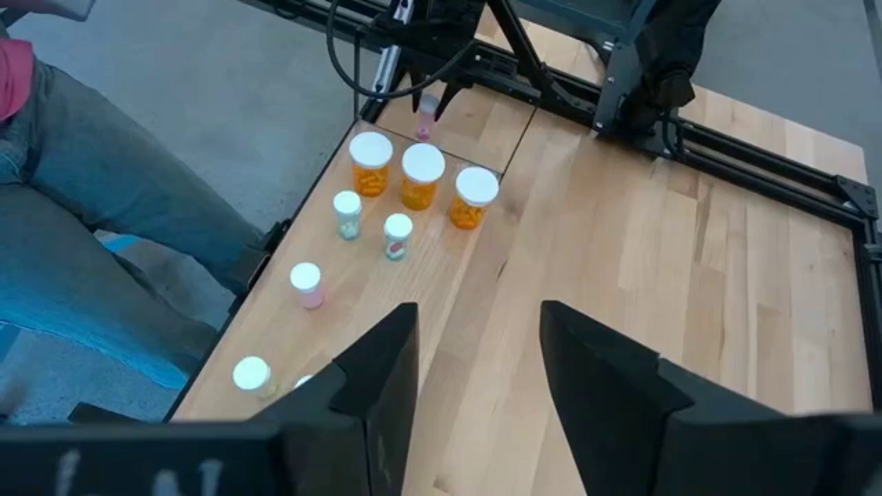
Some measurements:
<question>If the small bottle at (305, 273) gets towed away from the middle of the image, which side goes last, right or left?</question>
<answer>Right.</answer>
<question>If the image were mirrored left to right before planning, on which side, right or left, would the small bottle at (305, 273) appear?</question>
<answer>Right.</answer>
